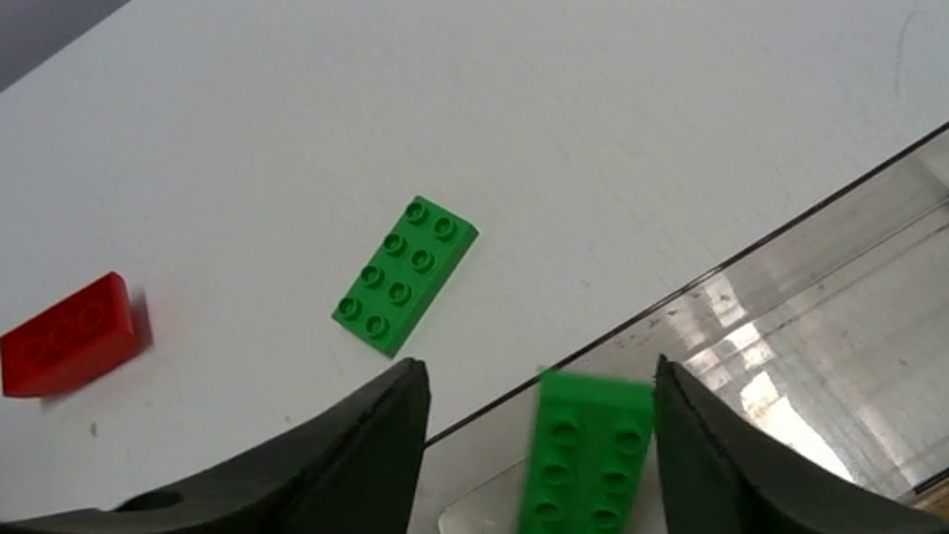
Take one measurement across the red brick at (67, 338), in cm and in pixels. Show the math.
Physical span ≈ 3.7 cm
Opposite edges: (50, 308), (92, 380)
Span in pixels = √((92 − 50)² + (380 − 308)²) = 83 px
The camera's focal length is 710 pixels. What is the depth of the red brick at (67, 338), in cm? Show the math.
Depth = focal length × physical span / span in pixels = 710 × 3.7 / 83 = 31.7 cm
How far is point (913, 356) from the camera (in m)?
0.235
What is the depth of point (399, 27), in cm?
35.3
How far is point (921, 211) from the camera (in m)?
0.248
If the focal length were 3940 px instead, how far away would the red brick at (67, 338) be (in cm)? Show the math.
Depth = focal length × physical span / span in pixels = 3940 × 3.7 / 83 = 175.6 cm
